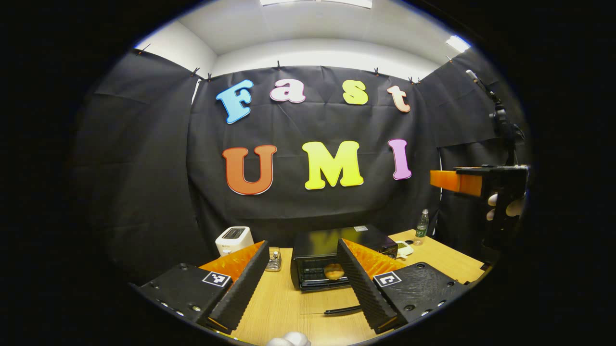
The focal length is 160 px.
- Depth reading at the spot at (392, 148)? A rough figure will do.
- Around 80 cm.
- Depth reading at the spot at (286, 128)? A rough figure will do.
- Around 78 cm.
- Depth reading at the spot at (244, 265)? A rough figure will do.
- Around 9 cm.
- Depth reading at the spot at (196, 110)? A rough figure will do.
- Around 70 cm.
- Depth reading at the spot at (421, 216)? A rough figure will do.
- Around 53 cm.
